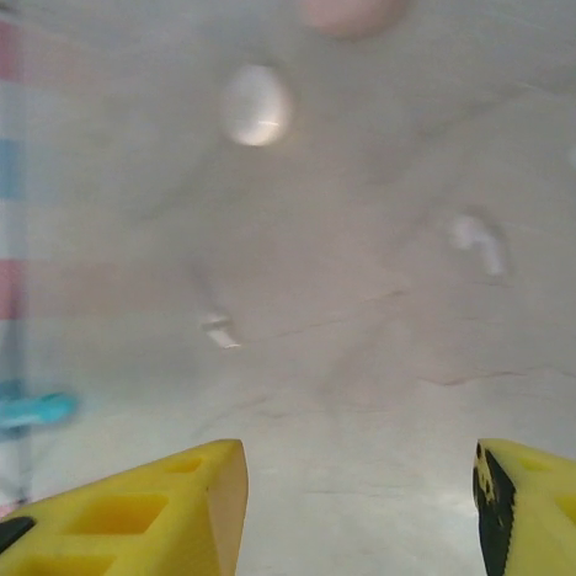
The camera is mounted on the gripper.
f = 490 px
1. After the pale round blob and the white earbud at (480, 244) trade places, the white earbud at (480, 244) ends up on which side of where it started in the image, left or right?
left
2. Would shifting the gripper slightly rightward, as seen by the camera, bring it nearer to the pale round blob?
no
